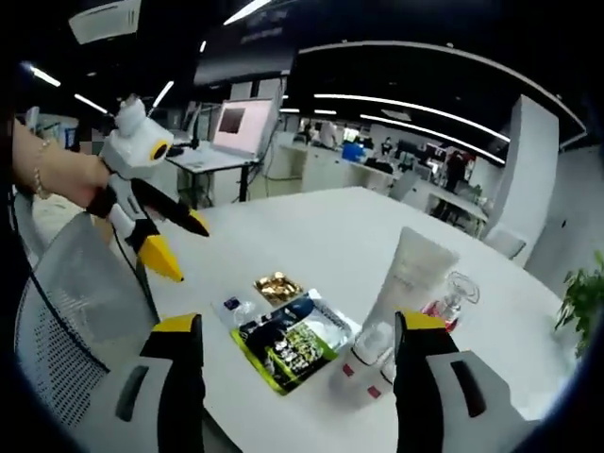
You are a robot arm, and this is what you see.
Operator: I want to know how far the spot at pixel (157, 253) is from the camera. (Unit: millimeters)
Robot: The spot at pixel (157, 253) sits about 146 mm away.
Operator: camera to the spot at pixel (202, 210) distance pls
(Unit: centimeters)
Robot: Close to 56.8 cm.
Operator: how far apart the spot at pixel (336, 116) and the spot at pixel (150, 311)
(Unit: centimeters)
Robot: It's about 609.6 cm.
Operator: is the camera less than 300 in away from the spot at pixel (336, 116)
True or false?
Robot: true
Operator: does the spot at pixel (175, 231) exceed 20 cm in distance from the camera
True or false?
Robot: true
